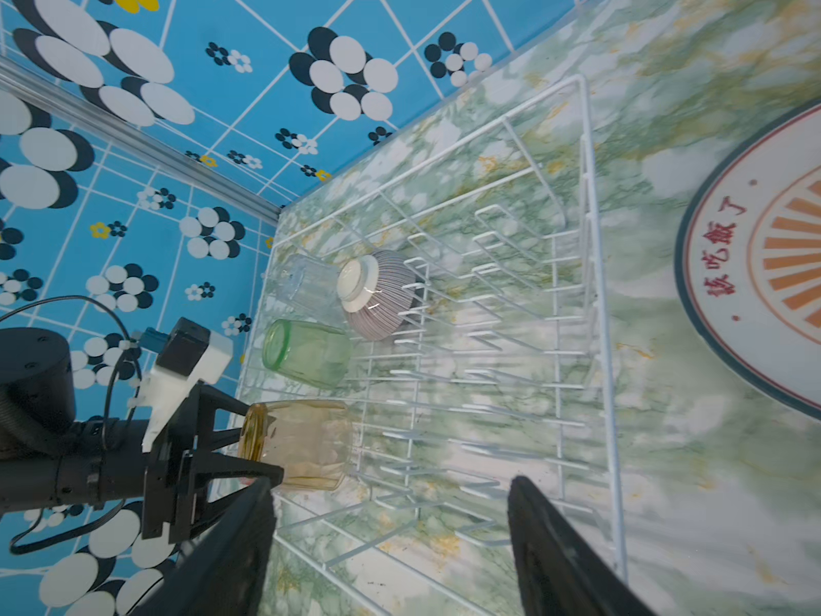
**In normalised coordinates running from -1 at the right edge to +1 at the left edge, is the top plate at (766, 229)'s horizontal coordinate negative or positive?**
Negative.

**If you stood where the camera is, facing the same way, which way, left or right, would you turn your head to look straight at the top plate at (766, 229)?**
Right.

